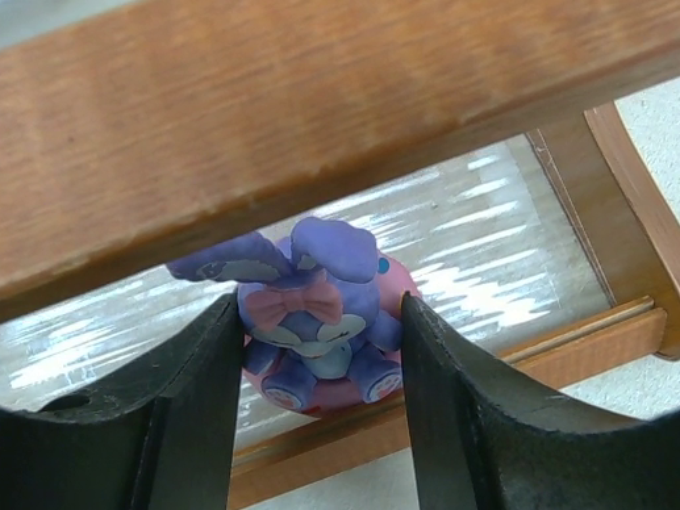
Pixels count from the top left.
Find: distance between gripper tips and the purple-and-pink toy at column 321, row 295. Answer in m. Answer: The fingertips are 0.033 metres from the purple-and-pink toy at column 321, row 295.
